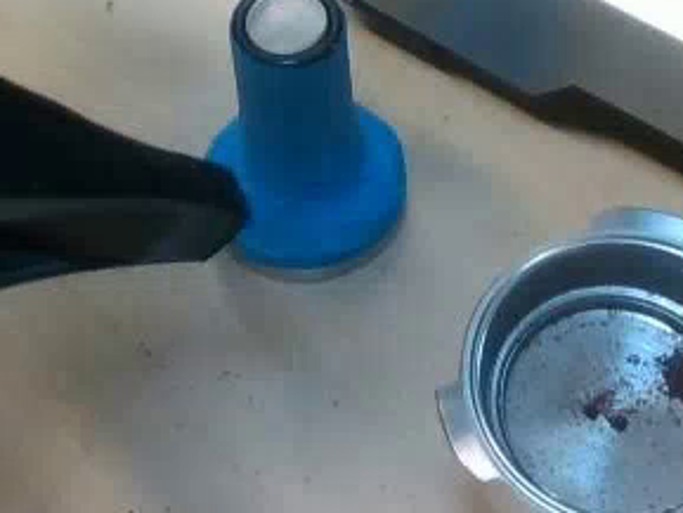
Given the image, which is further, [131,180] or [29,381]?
[29,381]

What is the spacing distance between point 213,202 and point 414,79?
13.6 centimetres

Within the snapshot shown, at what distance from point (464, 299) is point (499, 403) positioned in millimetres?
71

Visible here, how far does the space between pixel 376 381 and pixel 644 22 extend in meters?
0.102

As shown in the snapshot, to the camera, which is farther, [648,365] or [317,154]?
[317,154]

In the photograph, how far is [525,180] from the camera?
36.8 cm

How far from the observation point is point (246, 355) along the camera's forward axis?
34.5 cm

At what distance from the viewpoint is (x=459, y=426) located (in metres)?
0.266

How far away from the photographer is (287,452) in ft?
1.089

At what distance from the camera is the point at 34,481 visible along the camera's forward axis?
13.01 inches

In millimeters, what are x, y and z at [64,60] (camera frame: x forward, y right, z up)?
(393, -76, 54)

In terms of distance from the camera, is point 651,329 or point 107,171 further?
point 651,329

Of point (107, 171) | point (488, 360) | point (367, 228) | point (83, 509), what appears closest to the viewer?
point (107, 171)

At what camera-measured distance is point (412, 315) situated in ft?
1.145

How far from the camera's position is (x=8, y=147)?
222 mm

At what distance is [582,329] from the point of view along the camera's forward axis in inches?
11.46

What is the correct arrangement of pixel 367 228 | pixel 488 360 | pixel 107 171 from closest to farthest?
pixel 107 171
pixel 488 360
pixel 367 228

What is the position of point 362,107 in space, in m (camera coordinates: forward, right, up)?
(0.361, 0.005, 0.037)

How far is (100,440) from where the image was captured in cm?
33.5

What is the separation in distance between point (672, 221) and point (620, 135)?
96 mm

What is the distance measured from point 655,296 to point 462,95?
0.110 meters

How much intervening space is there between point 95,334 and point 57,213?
114 mm

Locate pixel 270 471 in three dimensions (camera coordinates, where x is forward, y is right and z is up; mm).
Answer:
(330, -16, -49)
